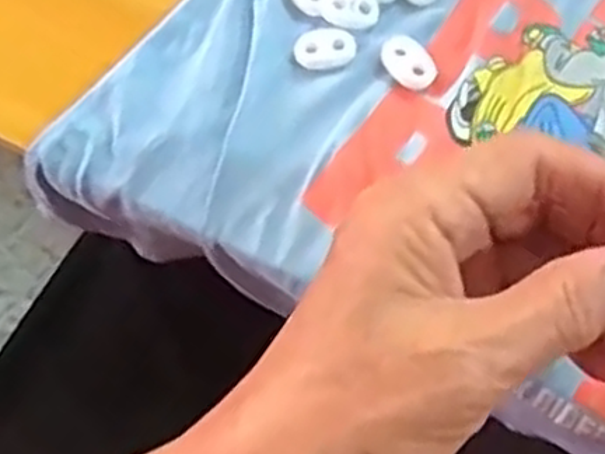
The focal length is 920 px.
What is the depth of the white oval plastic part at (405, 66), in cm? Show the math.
Endpoints: (389, 38), (427, 88)
Physical size ≈ 2.4 cm
Size in the image = sqrt((427 - 389)^2 + (88 - 38)^2) = 63 px
Depth = focal length * physical size / size in the image = 920 * 2.4 / 63 = 35.0 cm
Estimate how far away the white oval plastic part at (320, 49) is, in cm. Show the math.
Endpoints: (293, 49), (356, 49)
Physical size ≈ 2.4 cm
Size in the image = 356 - 293 = 63 px
Depth = focal length * physical size / size in the image = 920 * 2.4 / 63 = 35.0 cm
